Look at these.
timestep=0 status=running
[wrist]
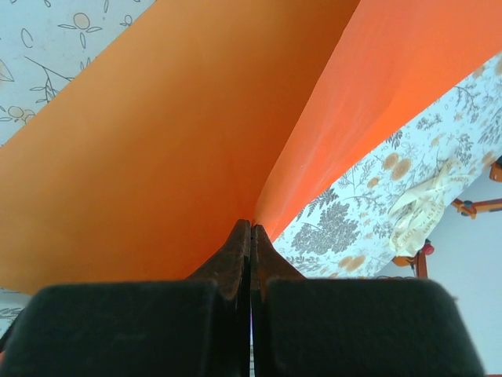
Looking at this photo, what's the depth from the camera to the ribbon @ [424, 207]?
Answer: 59.6 centimetres from the camera.
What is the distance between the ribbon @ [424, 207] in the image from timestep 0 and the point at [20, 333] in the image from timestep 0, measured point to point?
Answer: Close to 67.5 centimetres.
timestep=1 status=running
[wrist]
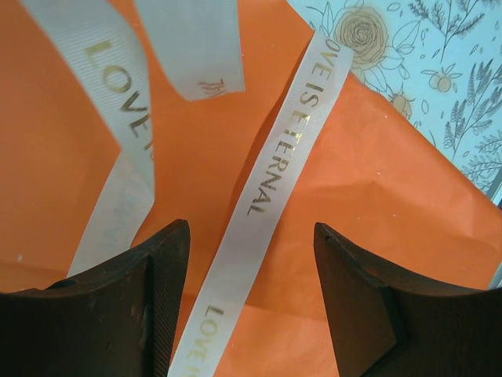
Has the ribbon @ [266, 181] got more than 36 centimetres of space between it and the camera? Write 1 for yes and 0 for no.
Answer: 0
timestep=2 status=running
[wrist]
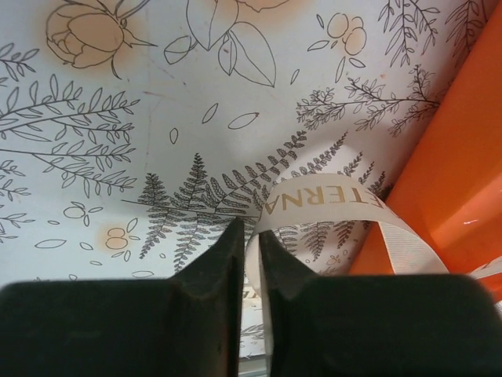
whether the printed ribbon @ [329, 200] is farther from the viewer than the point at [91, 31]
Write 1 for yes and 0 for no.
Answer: 1
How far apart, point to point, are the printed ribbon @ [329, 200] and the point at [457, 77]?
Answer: The distance is about 7.5 centimetres.
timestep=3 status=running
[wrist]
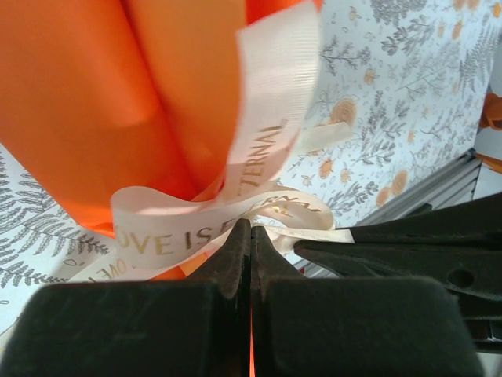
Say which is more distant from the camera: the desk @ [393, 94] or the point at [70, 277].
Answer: The desk @ [393, 94] is the more distant one.
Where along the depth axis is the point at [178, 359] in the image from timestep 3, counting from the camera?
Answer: I'd estimate 2.9 centimetres.
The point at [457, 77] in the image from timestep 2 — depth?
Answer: It's roughly 12.8 centimetres from the lens.
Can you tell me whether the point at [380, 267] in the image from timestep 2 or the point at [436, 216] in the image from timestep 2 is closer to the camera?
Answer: Going with the point at [436, 216] in the image from timestep 2.
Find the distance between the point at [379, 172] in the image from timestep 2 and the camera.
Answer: About 16.6 centimetres from the camera.
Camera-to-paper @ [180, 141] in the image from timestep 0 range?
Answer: That's 26.1 centimetres.
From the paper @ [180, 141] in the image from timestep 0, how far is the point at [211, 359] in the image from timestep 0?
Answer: Somewhere around 23.5 centimetres.
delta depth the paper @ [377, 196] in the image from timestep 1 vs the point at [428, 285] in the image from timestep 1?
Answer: The paper @ [377, 196] in the image from timestep 1 sits 10.5 centimetres further back.
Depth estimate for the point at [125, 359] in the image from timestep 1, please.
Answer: Somewhere near 7.7 centimetres.
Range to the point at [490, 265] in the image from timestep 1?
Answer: 18.9 centimetres.
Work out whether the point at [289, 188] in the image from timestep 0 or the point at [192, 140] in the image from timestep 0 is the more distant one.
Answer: My answer is the point at [192, 140] in the image from timestep 0.
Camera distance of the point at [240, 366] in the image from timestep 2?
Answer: About 28.3 centimetres from the camera.
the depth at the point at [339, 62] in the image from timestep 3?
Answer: About 28.9 centimetres.
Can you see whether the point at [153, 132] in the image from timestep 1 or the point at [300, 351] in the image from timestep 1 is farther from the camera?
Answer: It's the point at [300, 351] in the image from timestep 1.
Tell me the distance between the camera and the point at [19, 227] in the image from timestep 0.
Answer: 25.2 centimetres, roughly.
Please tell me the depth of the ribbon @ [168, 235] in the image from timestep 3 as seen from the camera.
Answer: Depth: 13.7 centimetres.
